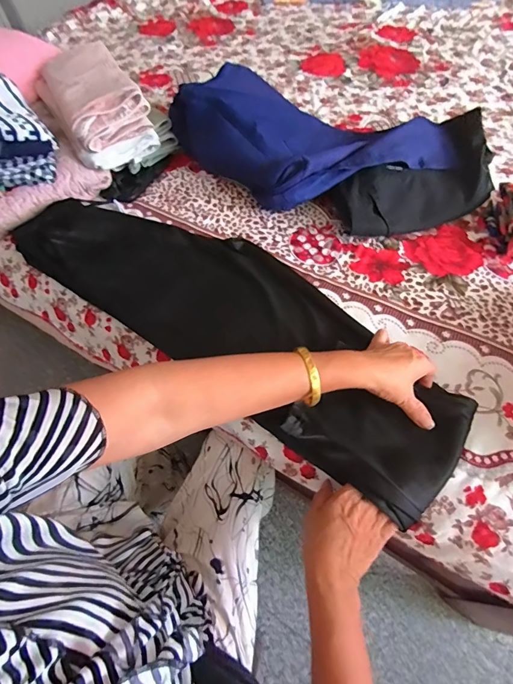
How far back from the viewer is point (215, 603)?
422mm

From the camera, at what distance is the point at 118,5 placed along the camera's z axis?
3.639 feet

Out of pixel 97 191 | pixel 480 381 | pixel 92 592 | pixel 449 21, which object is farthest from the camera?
pixel 449 21

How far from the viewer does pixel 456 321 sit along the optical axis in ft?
1.653

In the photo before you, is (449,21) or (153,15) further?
(153,15)

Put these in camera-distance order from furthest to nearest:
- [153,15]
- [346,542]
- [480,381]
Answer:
1. [153,15]
2. [480,381]
3. [346,542]

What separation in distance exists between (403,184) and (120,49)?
0.917 metres

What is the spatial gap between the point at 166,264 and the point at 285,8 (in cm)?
108.7

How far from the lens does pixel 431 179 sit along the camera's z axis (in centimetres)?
62.3

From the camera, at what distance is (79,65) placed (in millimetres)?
673

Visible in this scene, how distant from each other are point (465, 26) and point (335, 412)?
3.921 feet

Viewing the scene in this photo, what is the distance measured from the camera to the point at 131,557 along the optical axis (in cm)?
42.6

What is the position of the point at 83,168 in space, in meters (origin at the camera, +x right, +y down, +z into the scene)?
(-0.305, -0.306, 0.636)

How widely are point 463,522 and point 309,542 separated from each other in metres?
0.171

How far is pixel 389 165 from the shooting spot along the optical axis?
0.614 m

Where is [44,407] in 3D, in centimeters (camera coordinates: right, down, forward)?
(-13.7, 4.2, 23.5)

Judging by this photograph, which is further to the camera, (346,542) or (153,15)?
(153,15)

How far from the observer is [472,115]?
627 millimetres

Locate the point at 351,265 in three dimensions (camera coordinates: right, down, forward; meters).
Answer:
(0.150, -0.121, 0.571)

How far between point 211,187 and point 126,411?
0.534 m

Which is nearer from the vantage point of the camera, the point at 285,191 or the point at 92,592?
the point at 92,592

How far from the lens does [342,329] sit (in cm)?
50.0

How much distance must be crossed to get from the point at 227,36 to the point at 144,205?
715mm
